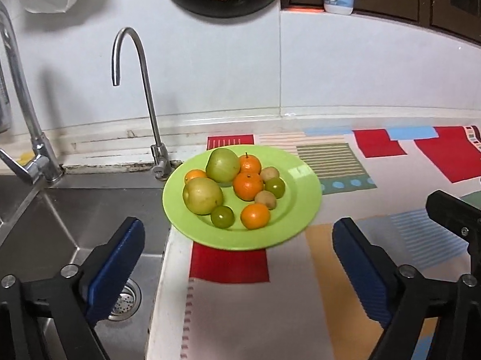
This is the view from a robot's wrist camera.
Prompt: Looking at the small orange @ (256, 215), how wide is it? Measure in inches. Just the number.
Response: 1.4

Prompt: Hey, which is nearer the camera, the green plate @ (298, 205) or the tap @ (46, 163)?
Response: green plate

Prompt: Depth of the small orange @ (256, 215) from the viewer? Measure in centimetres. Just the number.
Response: 27.9

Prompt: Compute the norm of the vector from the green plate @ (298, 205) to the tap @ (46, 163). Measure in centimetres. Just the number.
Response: 47.4

